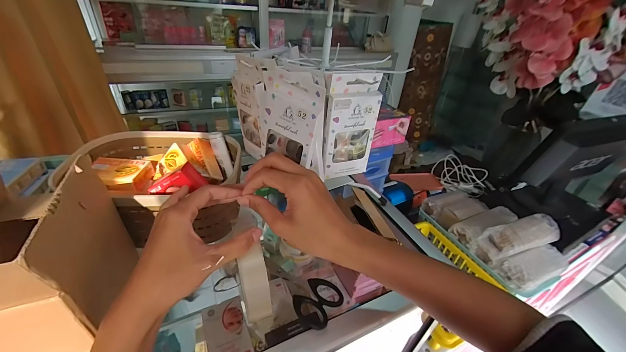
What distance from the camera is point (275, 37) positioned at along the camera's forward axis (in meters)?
1.729

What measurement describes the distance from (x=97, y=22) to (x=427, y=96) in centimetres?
237.6

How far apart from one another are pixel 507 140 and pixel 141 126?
1871 millimetres

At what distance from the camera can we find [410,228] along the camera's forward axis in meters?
0.434

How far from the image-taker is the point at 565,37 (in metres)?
0.710

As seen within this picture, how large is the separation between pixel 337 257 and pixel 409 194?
591mm

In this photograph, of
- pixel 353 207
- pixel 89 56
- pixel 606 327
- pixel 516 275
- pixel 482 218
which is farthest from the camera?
pixel 606 327

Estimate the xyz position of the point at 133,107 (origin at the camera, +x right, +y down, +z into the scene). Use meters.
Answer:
(-1.000, -0.379, 1.492)

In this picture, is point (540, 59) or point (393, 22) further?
point (393, 22)

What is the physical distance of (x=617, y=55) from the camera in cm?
74.9

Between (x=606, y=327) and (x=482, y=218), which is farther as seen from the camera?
(x=606, y=327)

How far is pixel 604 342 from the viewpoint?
1299 mm

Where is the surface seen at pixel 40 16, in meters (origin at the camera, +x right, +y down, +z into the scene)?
(-0.863, -0.504, 0.848)

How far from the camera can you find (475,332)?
0.253 m

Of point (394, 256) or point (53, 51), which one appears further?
point (53, 51)

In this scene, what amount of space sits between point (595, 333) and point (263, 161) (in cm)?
197.0

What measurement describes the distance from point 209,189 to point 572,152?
792 mm

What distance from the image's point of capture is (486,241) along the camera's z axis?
583 millimetres

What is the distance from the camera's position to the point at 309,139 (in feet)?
1.015

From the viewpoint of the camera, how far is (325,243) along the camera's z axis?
25.8 centimetres

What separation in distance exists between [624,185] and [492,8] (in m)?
0.664

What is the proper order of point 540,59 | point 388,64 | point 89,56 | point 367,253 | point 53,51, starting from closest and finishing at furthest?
point 367,253 → point 540,59 → point 53,51 → point 89,56 → point 388,64

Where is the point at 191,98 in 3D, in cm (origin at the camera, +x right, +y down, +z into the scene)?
(-73.1, -46.7, 161.0)
